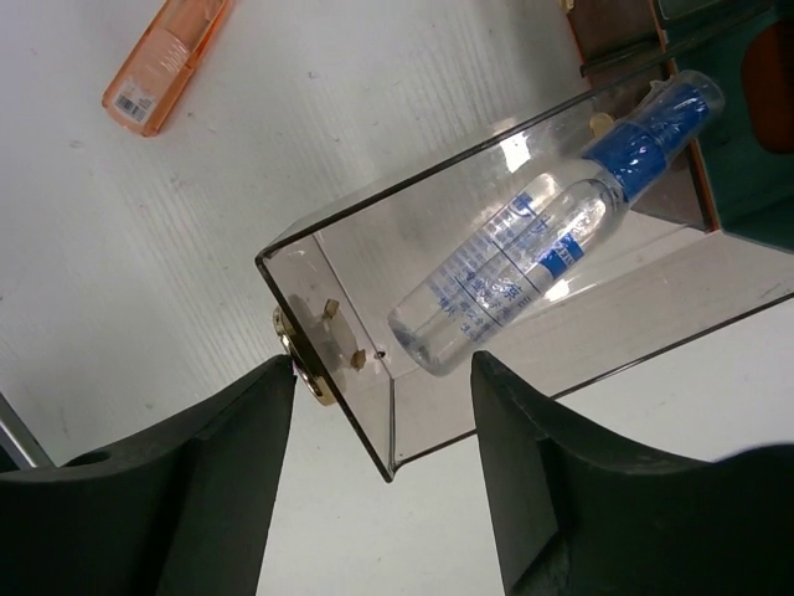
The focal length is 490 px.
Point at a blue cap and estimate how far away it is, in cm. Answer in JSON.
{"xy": [629, 157], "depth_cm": 15.8}
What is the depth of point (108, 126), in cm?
24.1
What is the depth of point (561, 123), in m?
0.253
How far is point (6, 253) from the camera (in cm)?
25.8
